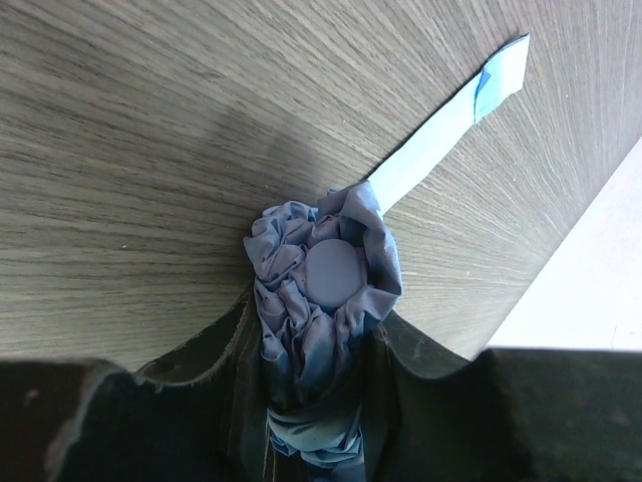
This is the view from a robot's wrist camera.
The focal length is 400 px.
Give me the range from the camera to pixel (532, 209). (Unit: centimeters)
About 37.3 cm.
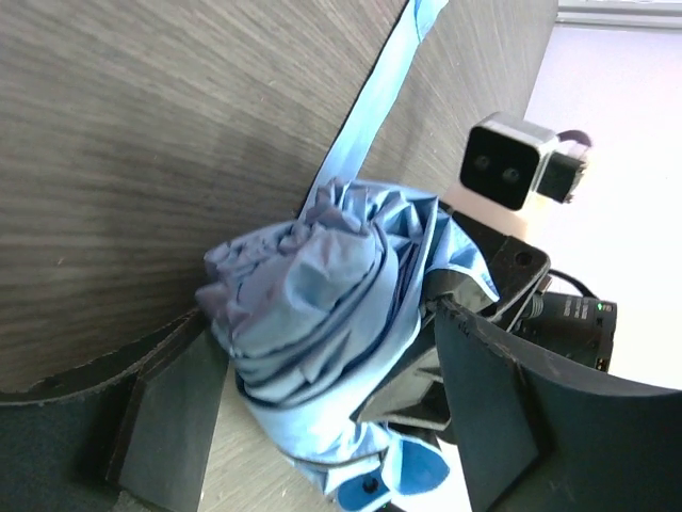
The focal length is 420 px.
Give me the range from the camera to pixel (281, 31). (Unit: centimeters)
About 13.8 cm.
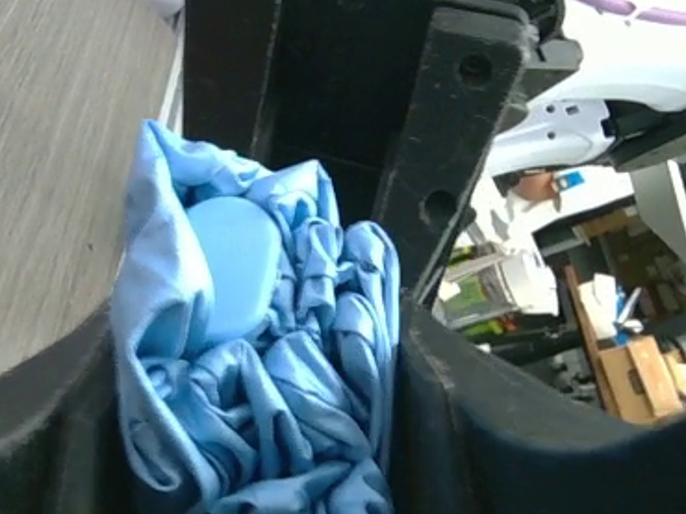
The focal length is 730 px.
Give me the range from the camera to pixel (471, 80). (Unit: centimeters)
About 16.2 cm.
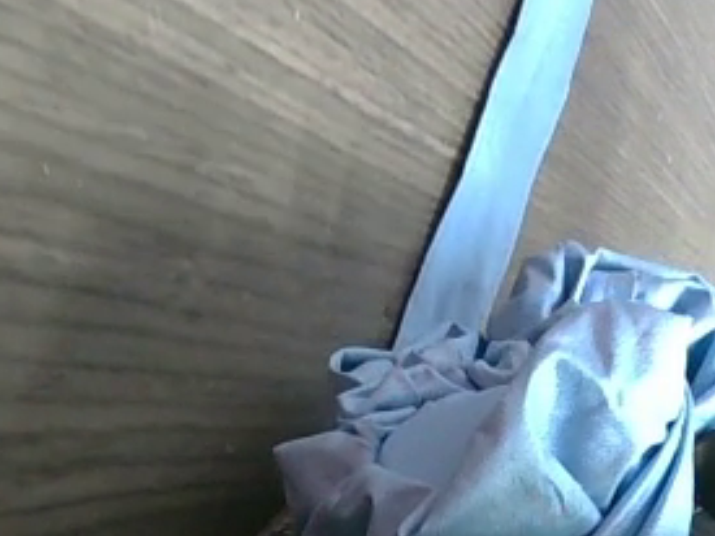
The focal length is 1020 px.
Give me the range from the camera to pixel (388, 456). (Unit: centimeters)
About 11.3 cm.
